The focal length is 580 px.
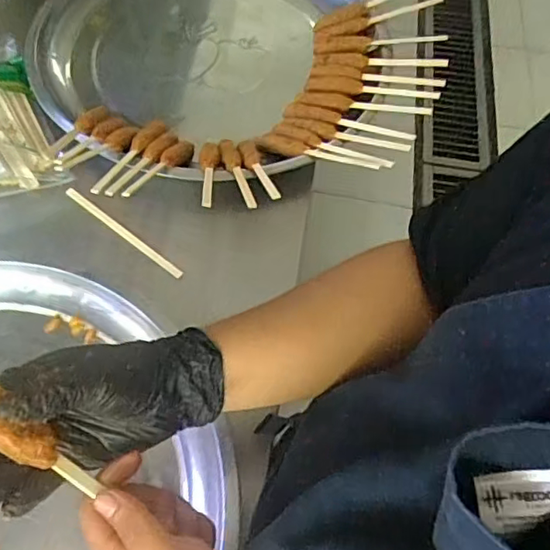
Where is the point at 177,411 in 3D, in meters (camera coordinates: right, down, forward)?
(-0.063, 0.087, 0.371)

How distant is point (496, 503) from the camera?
8.73 inches

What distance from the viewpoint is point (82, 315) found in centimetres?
58.7

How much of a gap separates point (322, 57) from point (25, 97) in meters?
0.408

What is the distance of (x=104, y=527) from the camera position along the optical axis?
335 mm

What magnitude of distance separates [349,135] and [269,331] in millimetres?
370

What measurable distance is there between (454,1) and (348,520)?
2.379 feet

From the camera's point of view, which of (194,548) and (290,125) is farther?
(290,125)

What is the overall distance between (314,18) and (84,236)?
50.1cm

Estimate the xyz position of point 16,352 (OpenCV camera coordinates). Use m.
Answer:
(-0.265, 0.079, 0.579)

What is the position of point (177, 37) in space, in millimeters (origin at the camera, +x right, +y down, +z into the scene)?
(-143, -350, 823)

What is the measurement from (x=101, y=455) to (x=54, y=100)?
20.51 inches

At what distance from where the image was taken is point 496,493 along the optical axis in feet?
0.730

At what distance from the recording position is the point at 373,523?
10.98 inches

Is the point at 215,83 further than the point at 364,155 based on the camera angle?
Yes

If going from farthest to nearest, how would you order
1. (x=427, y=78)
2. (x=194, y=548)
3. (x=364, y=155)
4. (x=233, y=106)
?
1. (x=233, y=106)
2. (x=427, y=78)
3. (x=364, y=155)
4. (x=194, y=548)

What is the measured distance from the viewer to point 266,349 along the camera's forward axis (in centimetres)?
39.7

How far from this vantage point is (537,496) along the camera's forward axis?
0.716ft

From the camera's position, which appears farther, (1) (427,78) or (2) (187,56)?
(2) (187,56)

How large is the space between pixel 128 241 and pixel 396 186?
304mm

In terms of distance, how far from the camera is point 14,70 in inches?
30.28

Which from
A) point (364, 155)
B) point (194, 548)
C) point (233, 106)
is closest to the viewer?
point (194, 548)

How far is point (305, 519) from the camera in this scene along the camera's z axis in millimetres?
308
